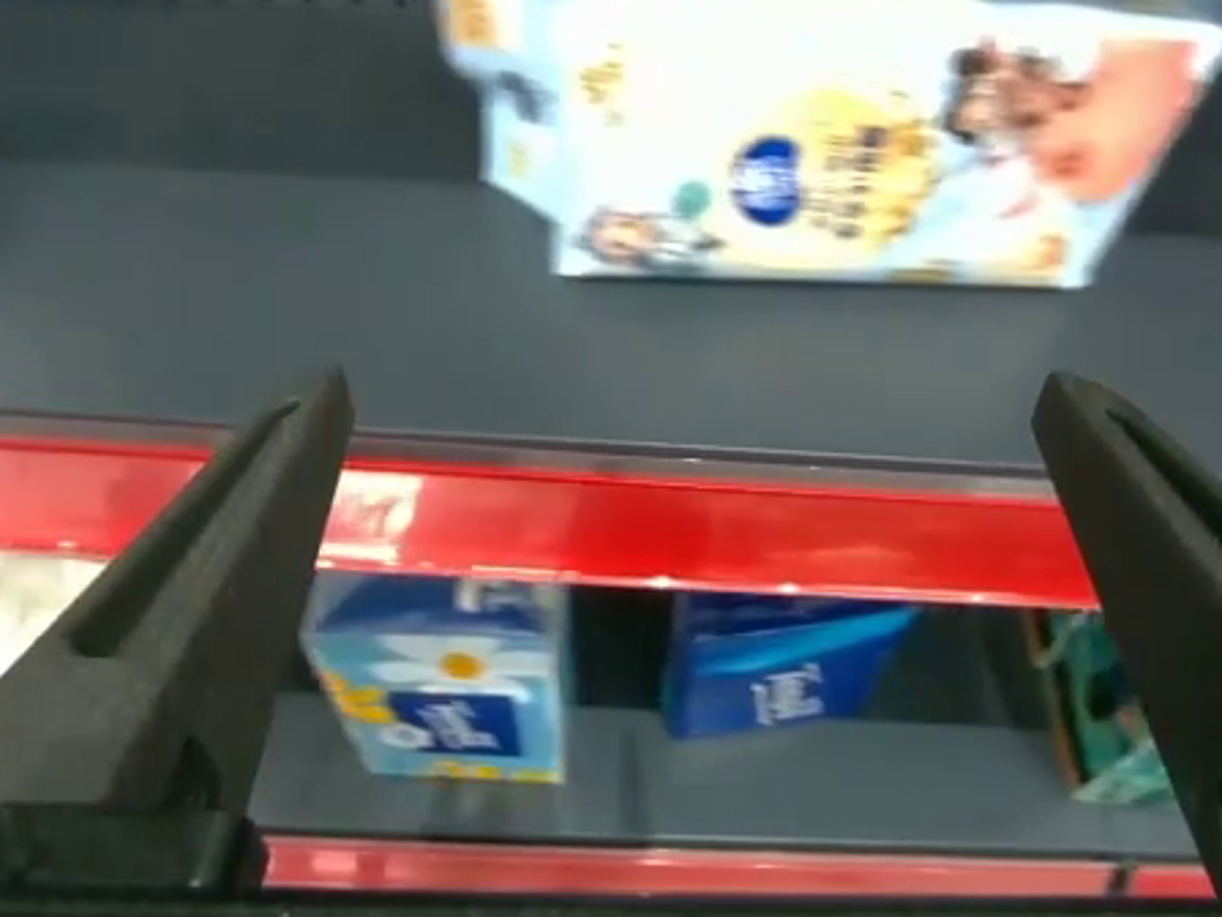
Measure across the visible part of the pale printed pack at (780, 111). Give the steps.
True span: about 24.5 cm
Edge pixels: (484, 107), (1188, 117)
Apparent span = sqrt((1188 - 484)^2 + (117 - 107)^2) = 704 px
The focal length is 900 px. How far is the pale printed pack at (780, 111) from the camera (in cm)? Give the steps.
Distance from the camera = focal length * true span / apparent span = 900 * 24.5 / 704 = 31.3 cm
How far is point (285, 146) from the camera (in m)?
0.39
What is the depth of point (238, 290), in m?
0.33
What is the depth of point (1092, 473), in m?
0.11
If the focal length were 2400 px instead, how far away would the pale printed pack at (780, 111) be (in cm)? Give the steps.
Distance from the camera = focal length * true span / apparent span = 2400 * 24.5 / 704 = 83.5 cm
